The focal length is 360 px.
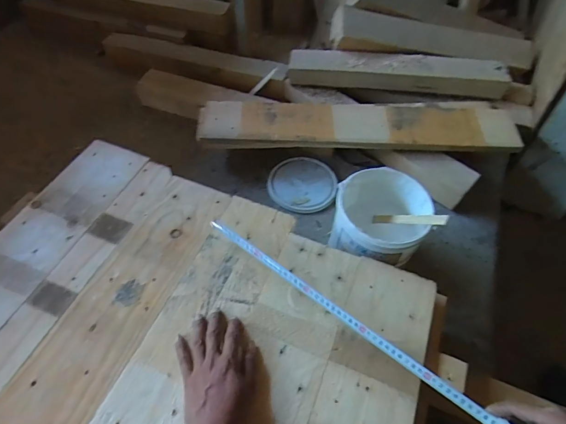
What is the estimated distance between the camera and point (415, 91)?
3.406 feet

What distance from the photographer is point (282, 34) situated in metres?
1.417

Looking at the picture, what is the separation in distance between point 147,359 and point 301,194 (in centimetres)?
53.8

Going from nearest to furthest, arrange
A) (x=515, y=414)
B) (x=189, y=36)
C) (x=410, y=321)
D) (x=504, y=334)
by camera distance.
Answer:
(x=515, y=414) → (x=410, y=321) → (x=504, y=334) → (x=189, y=36)

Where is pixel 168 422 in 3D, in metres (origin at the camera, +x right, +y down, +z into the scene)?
(-0.151, 0.278, 0.480)

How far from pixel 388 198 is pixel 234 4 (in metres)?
0.862

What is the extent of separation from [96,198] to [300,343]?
0.466m

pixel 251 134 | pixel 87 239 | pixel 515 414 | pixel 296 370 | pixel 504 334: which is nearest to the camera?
pixel 515 414

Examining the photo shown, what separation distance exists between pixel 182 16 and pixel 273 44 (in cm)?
35.2

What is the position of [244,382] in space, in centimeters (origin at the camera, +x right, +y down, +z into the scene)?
(-5.0, 22.6, 48.1)

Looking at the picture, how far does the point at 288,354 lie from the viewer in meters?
0.531

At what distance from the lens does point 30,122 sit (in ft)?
3.464

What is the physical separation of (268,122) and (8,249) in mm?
605

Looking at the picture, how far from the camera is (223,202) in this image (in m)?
0.697

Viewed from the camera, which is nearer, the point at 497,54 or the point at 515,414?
the point at 515,414

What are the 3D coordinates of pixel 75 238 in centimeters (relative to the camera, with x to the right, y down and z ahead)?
(-36.5, 4.7, 64.7)

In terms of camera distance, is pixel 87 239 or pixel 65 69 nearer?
pixel 87 239

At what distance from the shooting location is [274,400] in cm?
49.6

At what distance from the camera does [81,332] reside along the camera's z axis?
1.788 feet

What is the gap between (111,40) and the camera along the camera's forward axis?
1278 millimetres

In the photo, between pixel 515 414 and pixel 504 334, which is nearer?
pixel 515 414

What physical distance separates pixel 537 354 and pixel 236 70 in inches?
47.86

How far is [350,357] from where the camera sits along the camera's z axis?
533 mm
